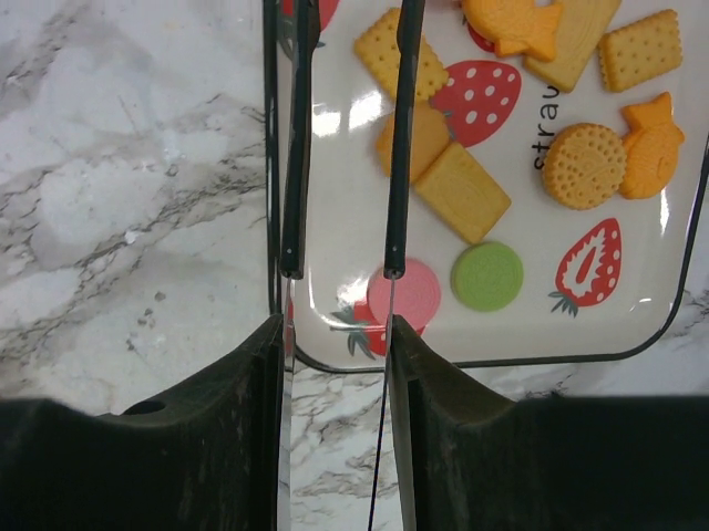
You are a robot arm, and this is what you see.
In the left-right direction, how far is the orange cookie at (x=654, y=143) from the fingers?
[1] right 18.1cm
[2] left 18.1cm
[1] right 18.1cm
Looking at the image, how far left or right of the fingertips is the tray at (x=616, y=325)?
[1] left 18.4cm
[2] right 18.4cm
[2] right 18.4cm
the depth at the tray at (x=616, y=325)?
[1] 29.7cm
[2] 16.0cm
[1] 29.7cm
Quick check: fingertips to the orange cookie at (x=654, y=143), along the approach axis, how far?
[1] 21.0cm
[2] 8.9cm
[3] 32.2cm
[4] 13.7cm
[4] 13.7cm
